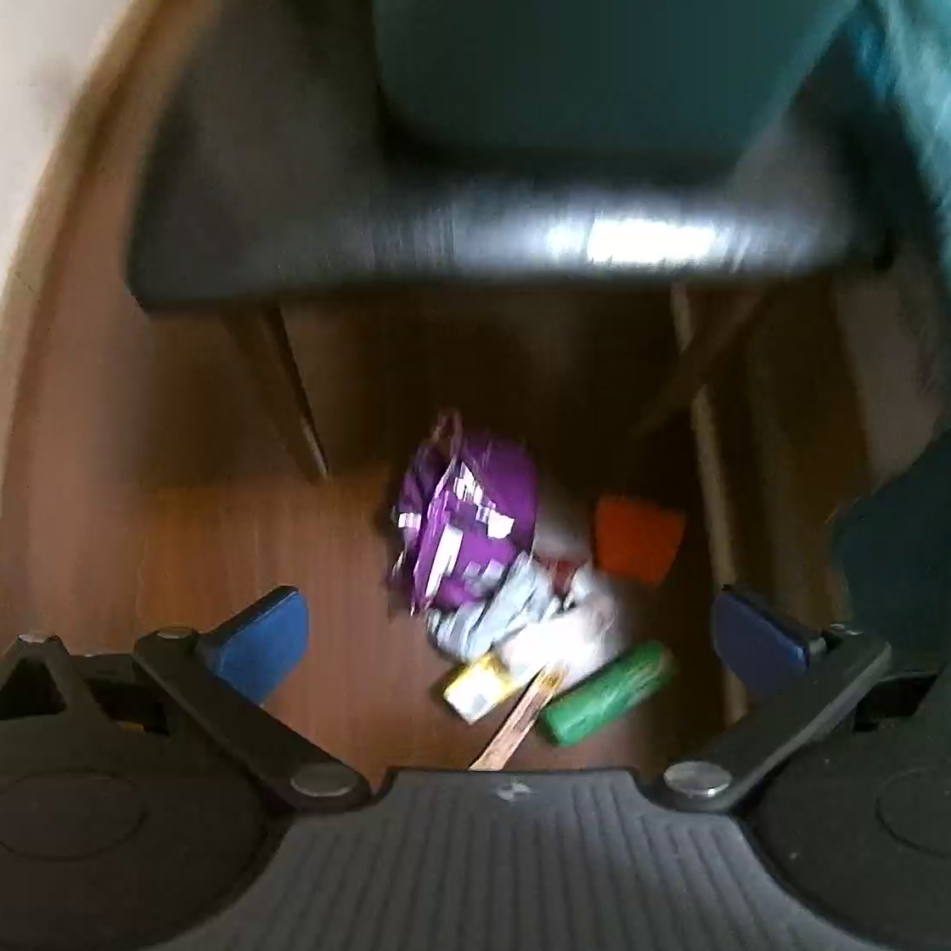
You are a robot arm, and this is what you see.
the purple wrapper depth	635 millimeters
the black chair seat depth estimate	252 millimeters
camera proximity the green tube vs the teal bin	The teal bin
